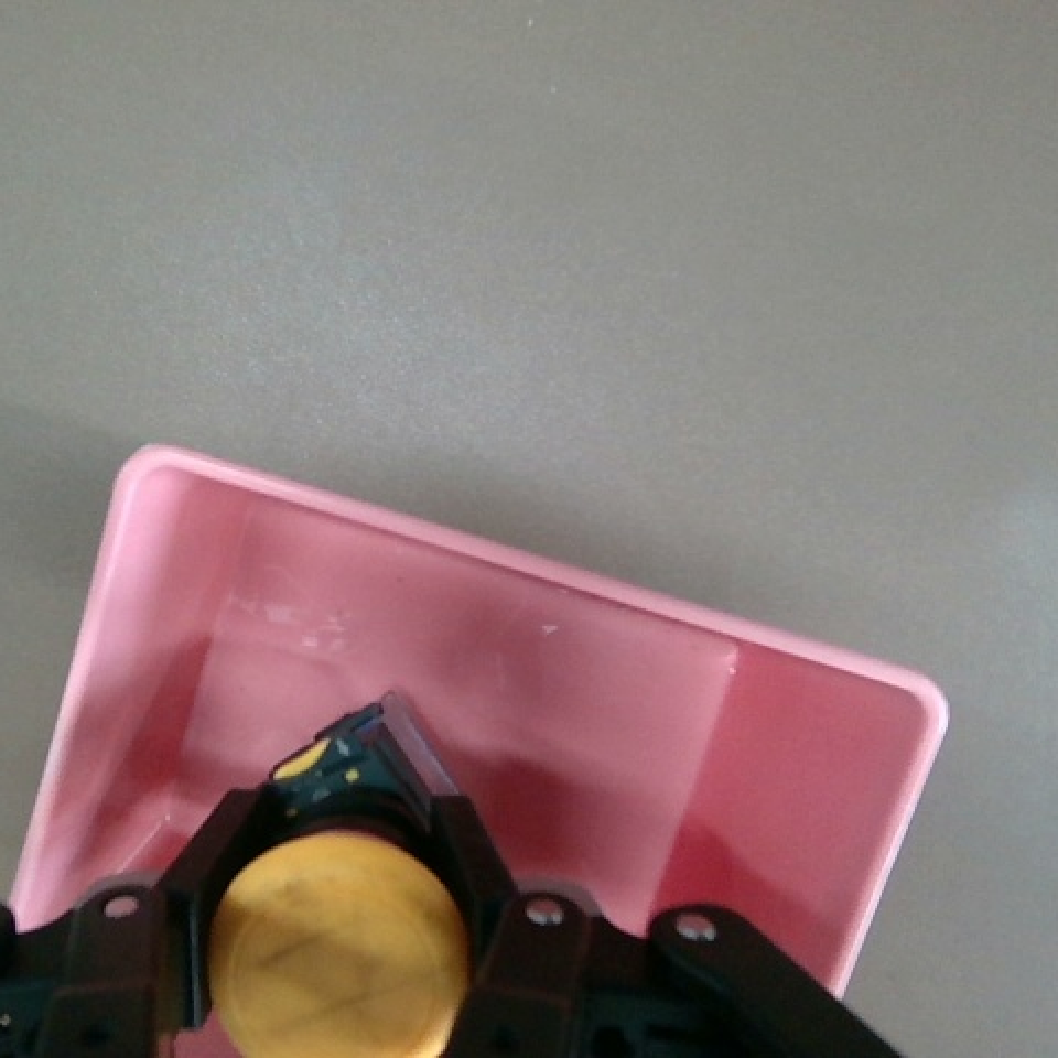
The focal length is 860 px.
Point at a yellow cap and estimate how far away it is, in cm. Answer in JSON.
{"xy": [340, 946], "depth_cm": 12.2}
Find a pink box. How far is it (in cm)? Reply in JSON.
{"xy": [657, 750], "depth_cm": 21.4}
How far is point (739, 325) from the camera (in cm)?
20.4
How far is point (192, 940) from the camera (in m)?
0.12
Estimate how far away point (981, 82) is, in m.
0.20
